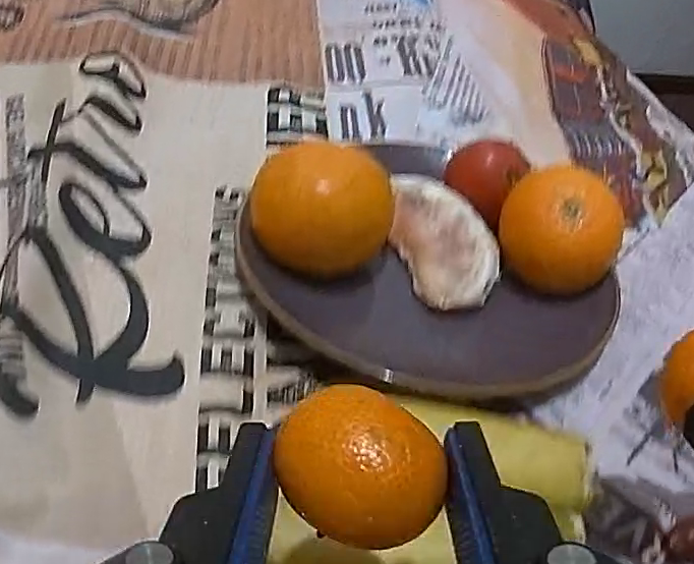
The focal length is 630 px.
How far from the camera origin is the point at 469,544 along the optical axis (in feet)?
0.282

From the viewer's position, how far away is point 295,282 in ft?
0.939

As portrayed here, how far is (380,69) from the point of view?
1.520 ft

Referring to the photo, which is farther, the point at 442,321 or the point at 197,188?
the point at 197,188

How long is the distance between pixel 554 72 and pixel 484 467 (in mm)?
464

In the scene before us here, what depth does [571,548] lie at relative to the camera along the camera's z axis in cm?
7.5

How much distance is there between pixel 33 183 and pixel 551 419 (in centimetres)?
28.9

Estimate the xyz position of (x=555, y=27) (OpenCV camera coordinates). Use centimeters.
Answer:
(20.0, -24.6, 54.8)

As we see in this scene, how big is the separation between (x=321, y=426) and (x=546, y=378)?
16.7 cm

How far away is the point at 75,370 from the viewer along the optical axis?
24.8 cm

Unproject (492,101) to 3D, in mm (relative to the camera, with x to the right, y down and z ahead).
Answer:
(107, -134, 442)

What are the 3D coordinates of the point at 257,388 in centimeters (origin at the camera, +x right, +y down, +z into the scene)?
(-3.7, 4.4, 25.4)

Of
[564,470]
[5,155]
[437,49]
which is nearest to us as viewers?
[564,470]

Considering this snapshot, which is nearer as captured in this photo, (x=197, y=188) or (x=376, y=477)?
(x=376, y=477)

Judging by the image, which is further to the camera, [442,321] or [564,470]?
[442,321]

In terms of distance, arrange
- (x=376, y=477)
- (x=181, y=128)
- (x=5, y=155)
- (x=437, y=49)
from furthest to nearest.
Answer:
(x=437, y=49), (x=181, y=128), (x=5, y=155), (x=376, y=477)

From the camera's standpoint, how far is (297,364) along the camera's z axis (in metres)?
0.267

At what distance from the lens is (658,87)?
6.242 ft

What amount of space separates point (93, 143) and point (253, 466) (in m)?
0.293

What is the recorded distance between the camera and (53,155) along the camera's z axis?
32.0 centimetres

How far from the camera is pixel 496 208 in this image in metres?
0.319

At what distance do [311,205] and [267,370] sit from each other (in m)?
0.073

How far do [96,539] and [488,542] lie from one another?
171mm
